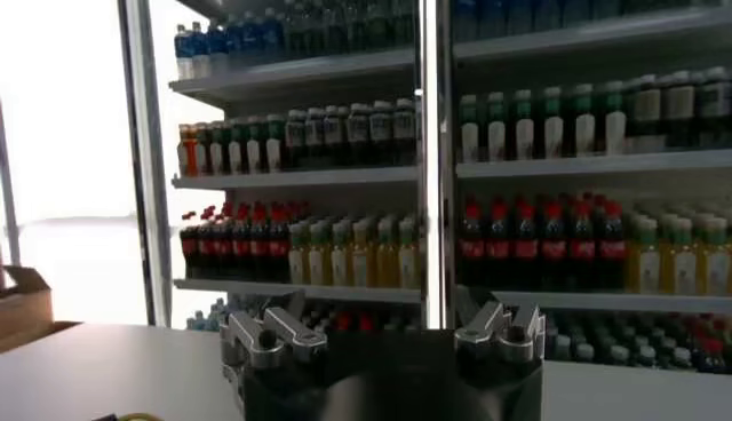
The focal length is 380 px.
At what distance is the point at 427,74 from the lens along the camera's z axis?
3.058ft

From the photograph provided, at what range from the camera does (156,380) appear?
529 mm

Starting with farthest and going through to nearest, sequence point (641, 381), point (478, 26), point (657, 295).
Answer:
1. point (478, 26)
2. point (657, 295)
3. point (641, 381)

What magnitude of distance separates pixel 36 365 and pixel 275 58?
1.021m

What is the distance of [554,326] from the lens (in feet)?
3.529

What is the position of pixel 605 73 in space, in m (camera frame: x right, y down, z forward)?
(0.750, -0.451, 1.200)

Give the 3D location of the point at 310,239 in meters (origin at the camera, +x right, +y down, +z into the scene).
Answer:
(-0.189, 0.077, 1.200)

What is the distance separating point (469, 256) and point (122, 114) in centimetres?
209.0

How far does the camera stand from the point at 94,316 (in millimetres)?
2352

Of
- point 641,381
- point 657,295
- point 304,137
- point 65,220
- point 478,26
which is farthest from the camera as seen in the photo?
point 65,220

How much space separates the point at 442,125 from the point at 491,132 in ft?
0.575

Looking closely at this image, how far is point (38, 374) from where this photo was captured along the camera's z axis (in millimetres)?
565

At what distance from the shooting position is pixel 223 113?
5.384ft

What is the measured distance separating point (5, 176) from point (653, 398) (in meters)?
3.347

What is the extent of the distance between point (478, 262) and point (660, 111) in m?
0.592

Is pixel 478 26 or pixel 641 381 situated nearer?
pixel 641 381

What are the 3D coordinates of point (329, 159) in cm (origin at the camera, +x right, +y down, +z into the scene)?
(-12.8, -17.6, 120.3)

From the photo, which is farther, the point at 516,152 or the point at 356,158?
the point at 356,158

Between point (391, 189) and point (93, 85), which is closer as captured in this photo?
point (391, 189)

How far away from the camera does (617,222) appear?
95.5 centimetres

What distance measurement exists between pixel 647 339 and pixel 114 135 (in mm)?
2606

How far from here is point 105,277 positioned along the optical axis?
2.290 meters

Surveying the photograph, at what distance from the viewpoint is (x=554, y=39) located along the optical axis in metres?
0.974
